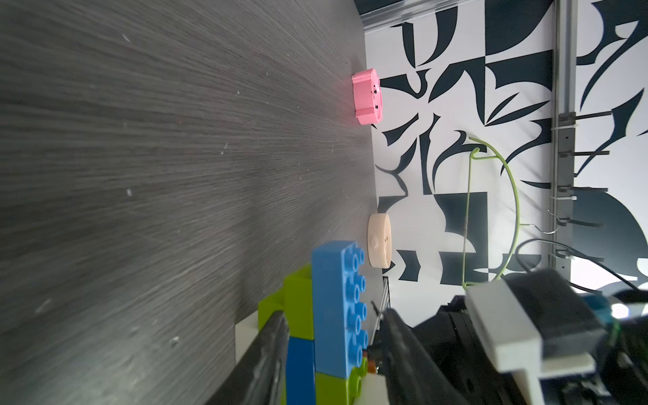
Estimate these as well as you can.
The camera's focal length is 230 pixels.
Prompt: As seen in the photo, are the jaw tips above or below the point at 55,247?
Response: The jaw tips appear below the point at 55,247 in the photo.

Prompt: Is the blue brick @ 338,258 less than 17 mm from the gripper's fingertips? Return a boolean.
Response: False

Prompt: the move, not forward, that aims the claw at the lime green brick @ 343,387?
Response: Approximately 6 mm to the right and 46 mm down.

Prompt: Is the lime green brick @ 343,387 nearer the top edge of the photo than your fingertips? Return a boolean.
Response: False.

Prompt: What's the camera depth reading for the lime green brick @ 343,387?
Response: Maybe 115 mm.

